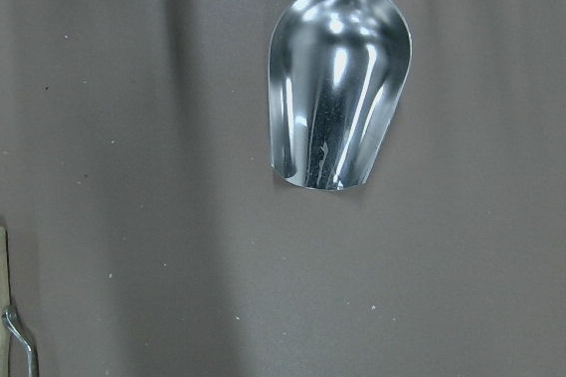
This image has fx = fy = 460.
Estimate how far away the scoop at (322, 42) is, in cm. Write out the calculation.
Real size ≈ 9.8 cm
Edges: (270, 39), (410, 48)
Apparent size = sqrt((410 - 270)^2 + (48 - 39)^2) = 140 px
Depth = focal length * real size / apparent size = 460 * 9.8 / 140 = 32.2 cm
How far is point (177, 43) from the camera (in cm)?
36.3
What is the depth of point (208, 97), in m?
0.361
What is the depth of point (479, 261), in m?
0.349
